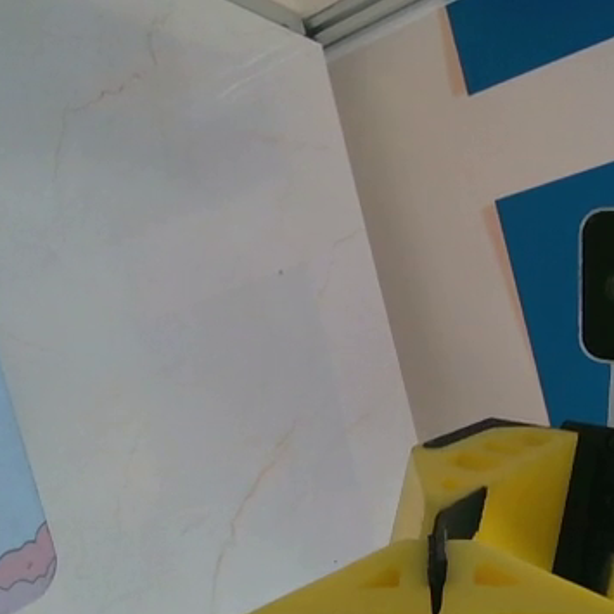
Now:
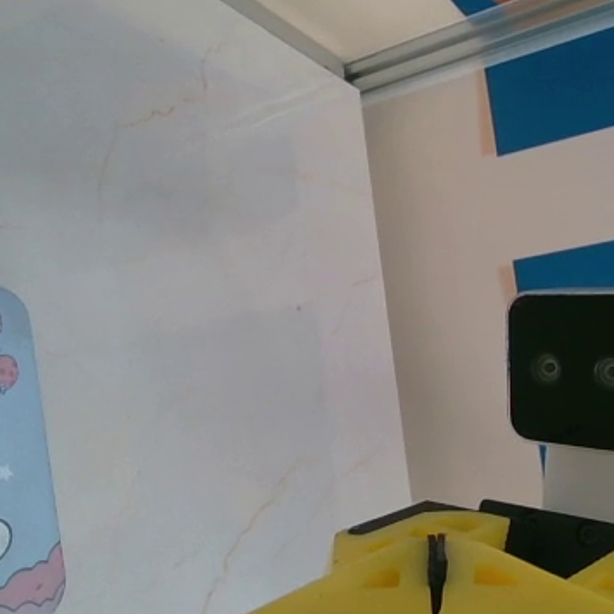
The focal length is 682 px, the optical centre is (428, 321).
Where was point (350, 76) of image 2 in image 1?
[310, 32]
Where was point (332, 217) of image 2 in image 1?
[307, 177]
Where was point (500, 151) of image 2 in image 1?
[471, 90]
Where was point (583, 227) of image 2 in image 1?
[562, 158]
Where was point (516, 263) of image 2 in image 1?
[499, 202]
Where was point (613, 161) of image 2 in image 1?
[585, 87]
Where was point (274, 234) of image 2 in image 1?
[246, 201]
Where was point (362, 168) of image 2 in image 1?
[333, 124]
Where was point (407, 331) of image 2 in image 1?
[399, 283]
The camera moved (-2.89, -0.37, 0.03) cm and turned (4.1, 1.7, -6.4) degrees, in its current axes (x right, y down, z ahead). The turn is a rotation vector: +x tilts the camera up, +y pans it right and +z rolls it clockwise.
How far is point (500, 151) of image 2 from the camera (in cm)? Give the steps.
Match in image 1: (471, 90)
Lens distortion: small
With the camera's turn undone = (471, 90) rotated by (-4.1, -1.7, 6.4) degrees = (472, 148)
Disparity in x = 472 − 500 = -28 px
Pixels from centre = 472 − 428 = 44 px
Depth = (focal length × move right − pixels from centre × move ahead) ÷ disparity = (682 × (-2.89) − 44 × 0.03) ÷ (-28) = (-1970.98 − 1.32) ÷ (-28) = -1972.3 ÷ (-28) = 70.4 cm
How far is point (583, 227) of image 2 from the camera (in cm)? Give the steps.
Match in image 1: (562, 158)
Lens distortion: small
With the camera's turn undone = (562, 158) rotated by (-4.1, -1.7, 6.4) degrees = (554, 224)
Disparity in x = 554 − 583 = -29 px
Pixels from centre = 554 − 428 = 126 px
Depth = (focal length × move right − pixels from centre × move ahead) ÷ disparity = (682 × (-2.89) − 126 × 0.03) ÷ (-29) = (-1970.98 − 3.78) ÷ (-29) = -1974.76 ÷ (-29) = 68.1 cm
